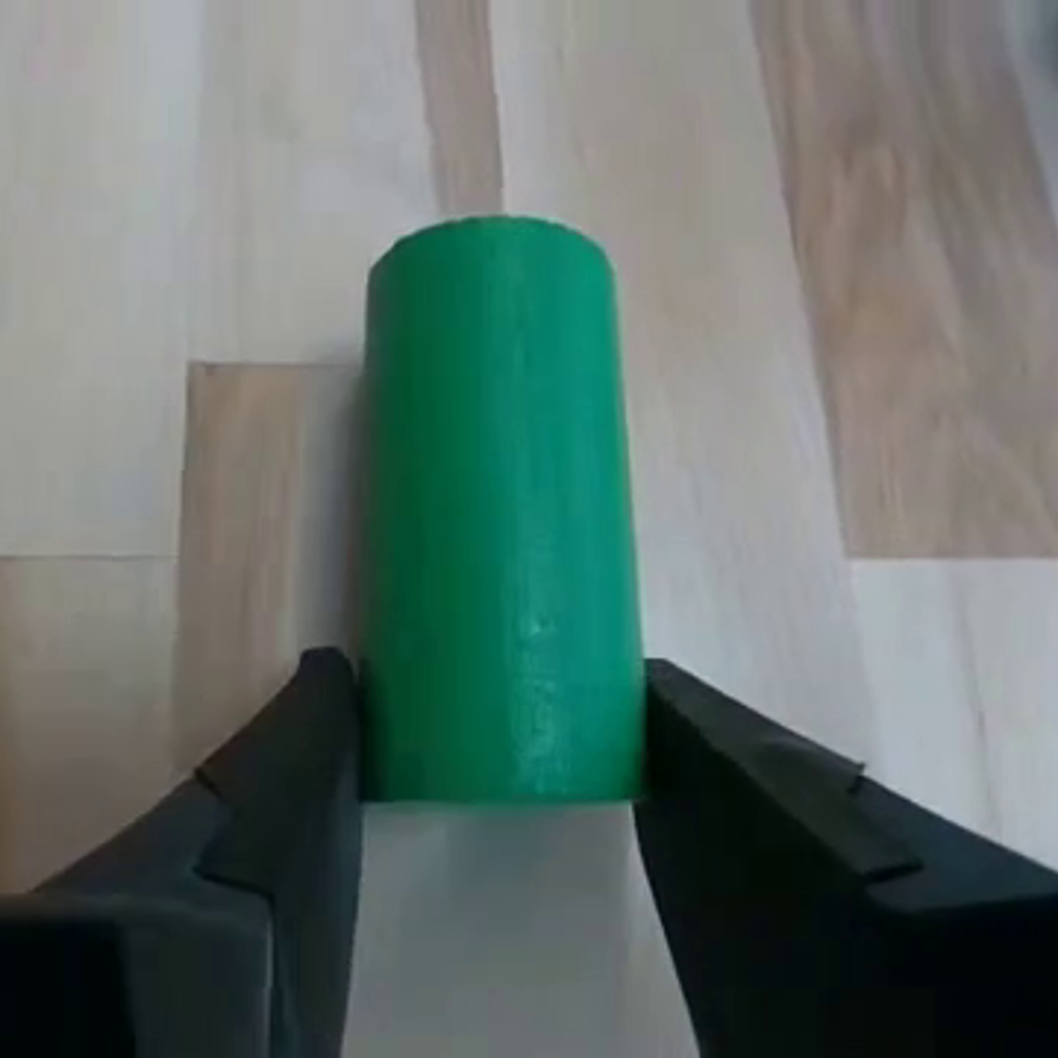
Operator: Measure longest side of the green cylinder. Answer in cm.
Robot: 5.8 centimeters
Operator: Can you estimate how wide the green cylinder actually is? Answer in cm.
Robot: 2.7 centimeters
